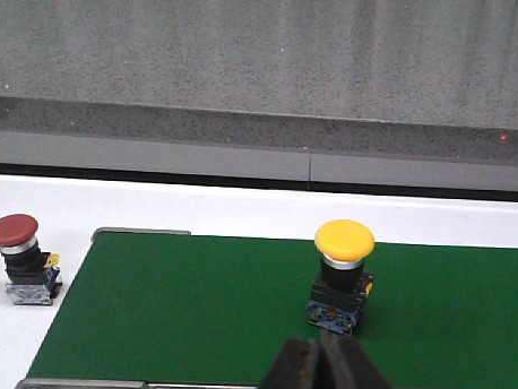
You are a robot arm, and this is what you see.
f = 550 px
If the red button at <11, 231> is the target, which direction of camera turn would worsen the aim, right or left?
A) left B) right
B
If I want to set a napkin beside the yellow button at <345, 240> on the side away from the red button at <11, 231>, which side of the yellow button at <345, 240> is that in the image, right or left?
A) left B) right
B
